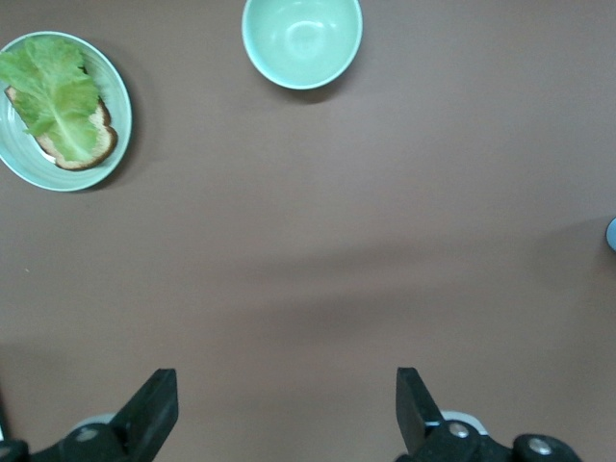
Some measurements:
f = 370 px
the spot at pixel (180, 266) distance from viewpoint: 0.523 metres
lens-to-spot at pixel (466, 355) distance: 0.515 metres
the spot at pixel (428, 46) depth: 0.456 metres
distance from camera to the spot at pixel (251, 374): 0.542 metres
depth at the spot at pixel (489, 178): 0.476 metres
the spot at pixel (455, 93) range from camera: 0.463 metres
